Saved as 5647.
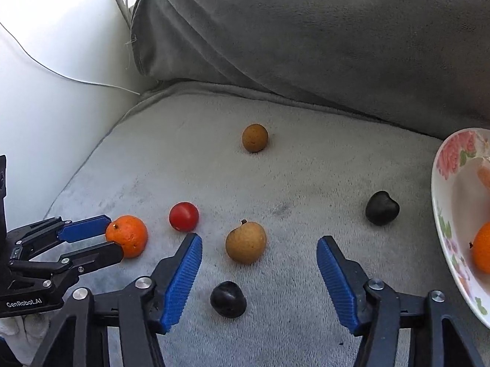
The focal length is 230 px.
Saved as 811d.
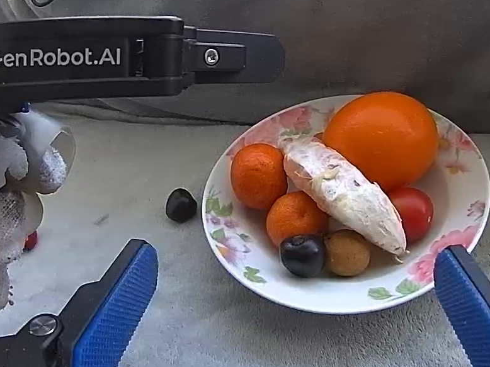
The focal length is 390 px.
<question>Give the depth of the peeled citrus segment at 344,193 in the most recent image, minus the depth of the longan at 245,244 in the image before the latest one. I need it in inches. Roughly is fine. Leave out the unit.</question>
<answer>2</answer>
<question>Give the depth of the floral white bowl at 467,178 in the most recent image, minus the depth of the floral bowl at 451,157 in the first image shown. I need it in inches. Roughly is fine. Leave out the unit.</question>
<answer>4</answer>
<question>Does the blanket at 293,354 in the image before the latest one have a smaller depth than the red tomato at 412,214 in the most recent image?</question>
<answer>yes</answer>
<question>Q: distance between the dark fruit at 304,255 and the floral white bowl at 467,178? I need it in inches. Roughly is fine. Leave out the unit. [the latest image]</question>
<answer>4</answer>
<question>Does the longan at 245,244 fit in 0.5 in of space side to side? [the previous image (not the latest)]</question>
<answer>no</answer>
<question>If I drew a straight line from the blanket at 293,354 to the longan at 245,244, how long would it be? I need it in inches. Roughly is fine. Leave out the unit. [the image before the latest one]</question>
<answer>3</answer>
